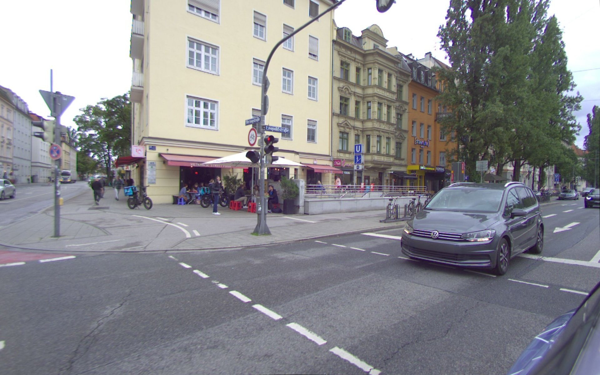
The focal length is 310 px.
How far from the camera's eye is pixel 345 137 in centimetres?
3045

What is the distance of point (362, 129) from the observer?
31.7m

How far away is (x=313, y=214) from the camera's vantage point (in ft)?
48.4

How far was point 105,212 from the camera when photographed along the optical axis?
1425 centimetres

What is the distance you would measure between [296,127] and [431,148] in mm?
23799

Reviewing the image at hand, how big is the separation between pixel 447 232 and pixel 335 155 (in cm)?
2397

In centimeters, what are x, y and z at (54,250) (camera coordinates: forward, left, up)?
(702, 547, -146)

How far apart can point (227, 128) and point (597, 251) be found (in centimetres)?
1962

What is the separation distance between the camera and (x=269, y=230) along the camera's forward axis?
958cm

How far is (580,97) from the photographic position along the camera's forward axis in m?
47.1

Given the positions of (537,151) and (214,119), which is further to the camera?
(537,151)

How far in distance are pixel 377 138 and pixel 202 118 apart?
18.3 meters

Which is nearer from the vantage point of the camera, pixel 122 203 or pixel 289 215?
pixel 289 215

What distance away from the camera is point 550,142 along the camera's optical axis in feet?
132

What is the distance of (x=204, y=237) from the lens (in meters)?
8.66

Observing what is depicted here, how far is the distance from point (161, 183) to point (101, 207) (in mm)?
3425

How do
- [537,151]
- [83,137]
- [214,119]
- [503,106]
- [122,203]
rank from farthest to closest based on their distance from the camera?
[83,137], [537,151], [503,106], [214,119], [122,203]

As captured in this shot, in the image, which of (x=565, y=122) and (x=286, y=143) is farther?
(x=565, y=122)

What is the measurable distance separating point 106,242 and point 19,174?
3140 inches

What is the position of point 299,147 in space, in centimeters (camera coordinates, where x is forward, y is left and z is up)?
(2633, -30, 301)

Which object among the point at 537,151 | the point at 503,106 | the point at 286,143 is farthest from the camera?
the point at 537,151

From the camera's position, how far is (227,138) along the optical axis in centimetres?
2193

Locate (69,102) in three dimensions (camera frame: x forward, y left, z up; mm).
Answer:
(8847, 6469, 2250)
